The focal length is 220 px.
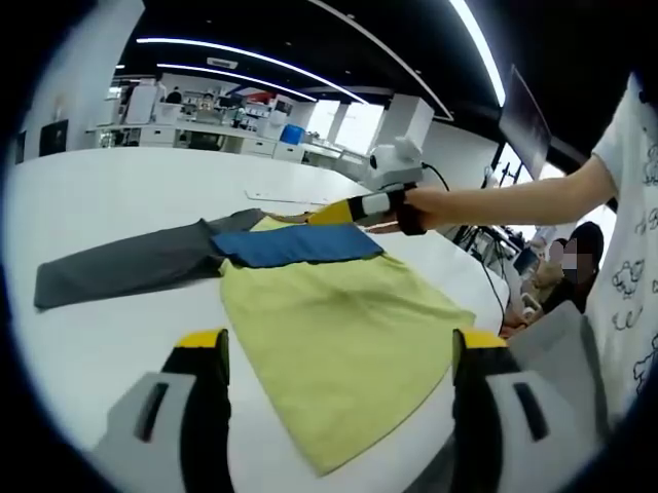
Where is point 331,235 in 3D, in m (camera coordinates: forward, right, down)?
(0.449, -0.016, -0.011)

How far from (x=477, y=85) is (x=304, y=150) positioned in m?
3.15

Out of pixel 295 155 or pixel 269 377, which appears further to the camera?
pixel 295 155

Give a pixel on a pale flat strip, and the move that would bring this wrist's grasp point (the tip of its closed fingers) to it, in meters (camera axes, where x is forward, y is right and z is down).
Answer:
(288,195), offset (0.487, -0.146, -0.183)

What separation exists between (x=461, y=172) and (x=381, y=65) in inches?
117.72

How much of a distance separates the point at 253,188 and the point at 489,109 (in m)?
4.63

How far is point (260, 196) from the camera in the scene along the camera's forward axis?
532mm

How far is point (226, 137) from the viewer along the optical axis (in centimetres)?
249.4

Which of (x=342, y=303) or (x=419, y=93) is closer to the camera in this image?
(x=342, y=303)

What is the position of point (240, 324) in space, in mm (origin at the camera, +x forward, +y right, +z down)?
(196, -103, 86)

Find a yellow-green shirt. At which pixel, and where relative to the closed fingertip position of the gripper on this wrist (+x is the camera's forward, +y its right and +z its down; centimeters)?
(339, 318), offset (13.2, 0.3, 4.6)

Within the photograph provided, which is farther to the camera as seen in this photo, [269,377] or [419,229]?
[419,229]

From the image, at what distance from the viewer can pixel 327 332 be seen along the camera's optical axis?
9.09 inches

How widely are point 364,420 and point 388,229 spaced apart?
27.1cm

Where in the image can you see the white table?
(113, 205)

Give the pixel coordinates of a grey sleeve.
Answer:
[123, 265]

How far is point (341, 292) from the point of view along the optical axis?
0.994ft

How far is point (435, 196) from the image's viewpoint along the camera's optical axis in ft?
0.97

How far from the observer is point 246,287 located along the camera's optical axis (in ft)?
0.79

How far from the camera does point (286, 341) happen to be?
0.20 metres

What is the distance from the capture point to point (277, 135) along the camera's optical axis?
7.666 feet
